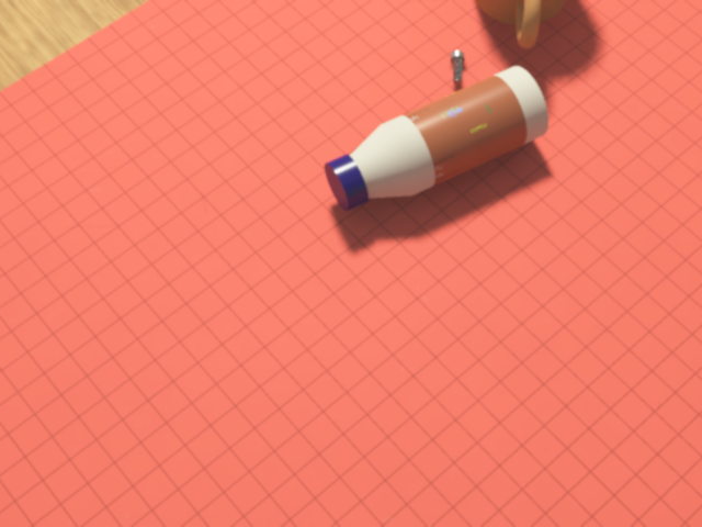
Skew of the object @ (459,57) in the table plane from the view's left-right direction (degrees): 88
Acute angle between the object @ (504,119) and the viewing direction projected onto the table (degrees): 64
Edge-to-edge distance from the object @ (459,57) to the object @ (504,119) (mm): 23
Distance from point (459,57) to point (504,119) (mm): 81
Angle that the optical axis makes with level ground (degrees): 61
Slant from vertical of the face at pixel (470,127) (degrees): 59
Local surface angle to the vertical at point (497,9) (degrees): 5
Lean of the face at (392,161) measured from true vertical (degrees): 55
